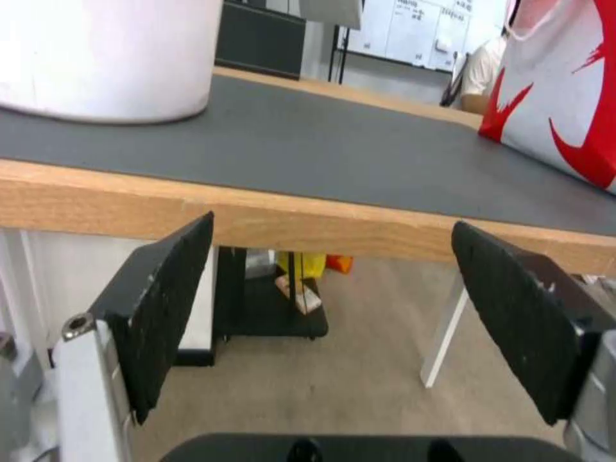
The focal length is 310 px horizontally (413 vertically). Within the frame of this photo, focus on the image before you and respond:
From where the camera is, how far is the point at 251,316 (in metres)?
1.233

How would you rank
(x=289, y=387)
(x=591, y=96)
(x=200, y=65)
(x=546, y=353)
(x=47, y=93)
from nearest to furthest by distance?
(x=546, y=353), (x=47, y=93), (x=200, y=65), (x=591, y=96), (x=289, y=387)

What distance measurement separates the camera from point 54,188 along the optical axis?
164 millimetres

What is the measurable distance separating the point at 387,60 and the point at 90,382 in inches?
122.66

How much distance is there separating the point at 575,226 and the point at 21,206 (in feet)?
1.293

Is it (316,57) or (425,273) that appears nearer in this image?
(425,273)

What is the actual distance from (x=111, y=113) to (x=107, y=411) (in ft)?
0.704

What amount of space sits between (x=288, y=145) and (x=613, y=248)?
0.911ft

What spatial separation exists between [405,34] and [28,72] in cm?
306.2

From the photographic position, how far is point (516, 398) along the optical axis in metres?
1.248

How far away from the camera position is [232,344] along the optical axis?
1.181 m

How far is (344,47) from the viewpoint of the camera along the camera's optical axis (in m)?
2.098

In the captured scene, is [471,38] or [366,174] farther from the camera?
[471,38]

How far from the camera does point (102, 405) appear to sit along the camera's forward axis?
6.1 cm

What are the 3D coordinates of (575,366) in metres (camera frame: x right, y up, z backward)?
(0.065, -0.024, -0.075)

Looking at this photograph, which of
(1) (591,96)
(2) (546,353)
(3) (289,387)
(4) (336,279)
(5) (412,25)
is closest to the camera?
(2) (546,353)

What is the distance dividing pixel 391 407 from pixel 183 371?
2.378 feet

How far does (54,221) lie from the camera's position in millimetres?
169

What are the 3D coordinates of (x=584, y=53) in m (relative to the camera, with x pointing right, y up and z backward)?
(0.328, 0.160, -0.366)

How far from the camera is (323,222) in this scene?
0.650 feet

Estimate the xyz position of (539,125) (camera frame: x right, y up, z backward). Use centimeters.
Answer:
(32.9, 11.5, -43.6)

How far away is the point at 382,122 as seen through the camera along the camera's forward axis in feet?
1.484

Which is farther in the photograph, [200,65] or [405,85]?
[405,85]
